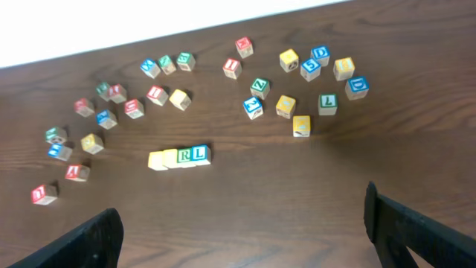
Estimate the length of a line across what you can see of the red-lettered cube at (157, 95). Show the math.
Physical size ≈ 4.2 cm
Opposite edges: (149, 90), (165, 100)
Apparent size = √((165 − 149)² + (100 − 90)²) = 19 px
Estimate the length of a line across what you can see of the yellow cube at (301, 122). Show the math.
Physical size ≈ 3.9 cm
Opposite edges: (301, 115), (301, 136)
Apparent size = 136 − 115 = 21 px
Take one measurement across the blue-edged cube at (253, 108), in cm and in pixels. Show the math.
Physical size ≈ 4.0 cm
Opposite edges: (248, 99), (258, 116)
Apparent size = √((258 − 248)² + (116 − 99)²) = 20 px
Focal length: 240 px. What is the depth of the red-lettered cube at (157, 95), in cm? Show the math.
Distance from the camera = focal length × physical size ÷ apparent size = 240 × 4.2 ÷ 19 = 53.1 cm
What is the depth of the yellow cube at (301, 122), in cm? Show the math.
Distance from the camera = focal length × physical size ÷ apparent size = 240 × 3.9 ÷ 21 = 44.6 cm
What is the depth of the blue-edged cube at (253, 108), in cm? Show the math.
Distance from the camera = focal length × physical size ÷ apparent size = 240 × 4.0 ÷ 20 = 48.0 cm
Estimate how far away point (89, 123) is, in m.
0.595
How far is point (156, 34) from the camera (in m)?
0.661
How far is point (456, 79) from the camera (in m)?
0.448
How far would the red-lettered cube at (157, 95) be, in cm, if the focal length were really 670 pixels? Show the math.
Distance from the camera = focal length × physical size ÷ apparent size = 670 × 4.2 ÷ 19 = 148.1 cm
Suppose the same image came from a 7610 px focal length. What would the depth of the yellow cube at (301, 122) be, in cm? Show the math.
Distance from the camera = focal length × physical size ÷ apparent size = 7610 × 3.9 ÷ 21 = 1413.3 cm
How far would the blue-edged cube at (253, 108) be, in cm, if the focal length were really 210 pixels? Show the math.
Distance from the camera = focal length × physical size ÷ apparent size = 210 × 4.0 ÷ 20 = 42.0 cm
